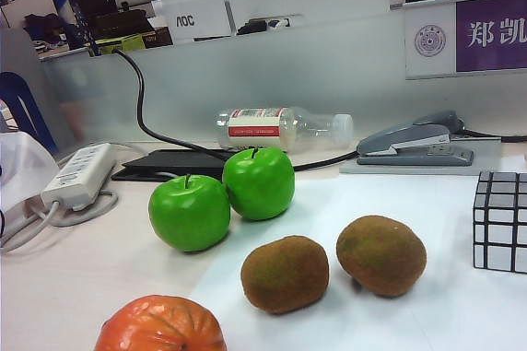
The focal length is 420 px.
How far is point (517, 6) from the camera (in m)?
0.454
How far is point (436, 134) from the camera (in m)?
0.484
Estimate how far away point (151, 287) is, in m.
0.397
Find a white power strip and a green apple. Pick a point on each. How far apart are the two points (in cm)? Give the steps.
White power strip: pixel (78, 181), depth ≈ 56.2 cm
Green apple: pixel (189, 205), depth ≈ 40.1 cm
Gap in the image plane ≈ 19.2 cm
Depth gap = 56.2 - 40.1 = 16.1 cm
Straight-line distance = sqrt(gap in the image plane^2 + depth gap^2) = sqrt(19.2^2 + 16.1^2) = 25.1 cm
